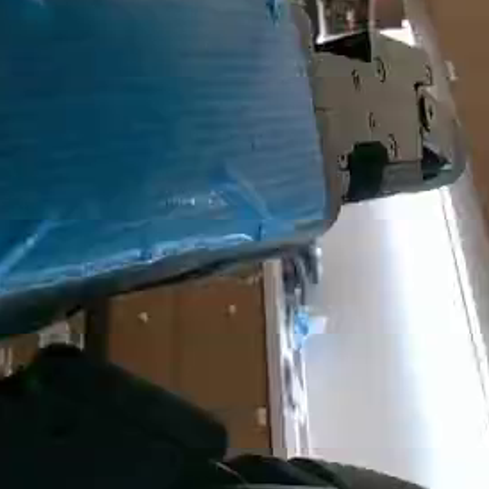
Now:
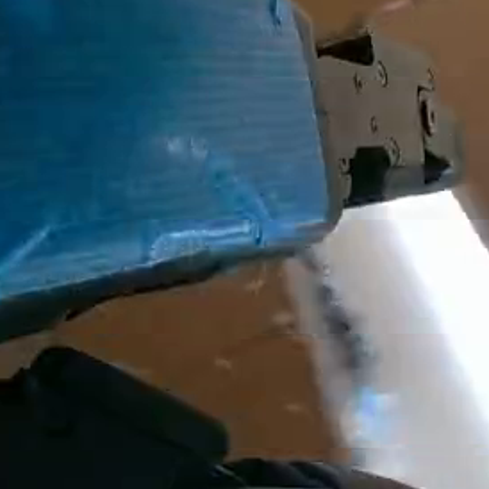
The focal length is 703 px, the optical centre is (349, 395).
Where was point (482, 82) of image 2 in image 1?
out of view
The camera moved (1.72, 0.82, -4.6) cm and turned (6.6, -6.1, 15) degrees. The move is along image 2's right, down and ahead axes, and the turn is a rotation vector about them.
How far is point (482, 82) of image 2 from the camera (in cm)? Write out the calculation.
Same point in image 1: out of view, so can't triangulate
Estimated depth ≈ 269.3 cm
